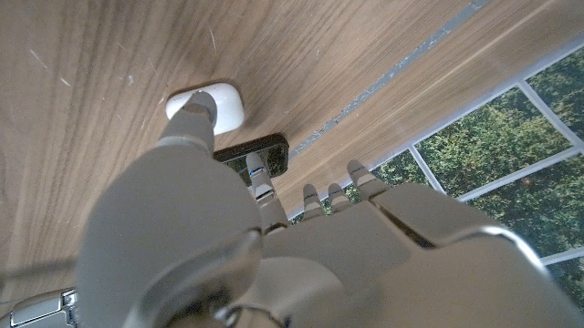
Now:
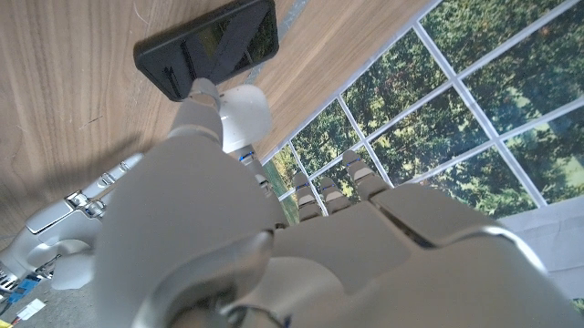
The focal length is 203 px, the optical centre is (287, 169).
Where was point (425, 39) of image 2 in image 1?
[420, 161]
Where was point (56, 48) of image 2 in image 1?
[75, 177]
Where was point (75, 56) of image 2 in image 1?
[92, 181]
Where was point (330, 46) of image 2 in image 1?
[334, 160]
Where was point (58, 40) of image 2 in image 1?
[80, 172]
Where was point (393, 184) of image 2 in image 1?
hidden
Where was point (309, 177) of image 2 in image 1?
hidden
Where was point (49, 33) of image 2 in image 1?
[74, 168]
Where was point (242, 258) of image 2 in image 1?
moved
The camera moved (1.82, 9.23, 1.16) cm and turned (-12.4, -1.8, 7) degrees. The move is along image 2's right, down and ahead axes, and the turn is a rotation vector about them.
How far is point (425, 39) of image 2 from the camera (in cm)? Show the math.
In image 1: (420, 161)
Lens distortion: small, but non-square pixels can throw off triangulation
Depth by eye ≈ 39.8 cm
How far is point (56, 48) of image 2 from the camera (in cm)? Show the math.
In image 1: (75, 177)
Lens distortion: small, but non-square pixels can throw off triangulation
Depth by eye ≈ 19.0 cm
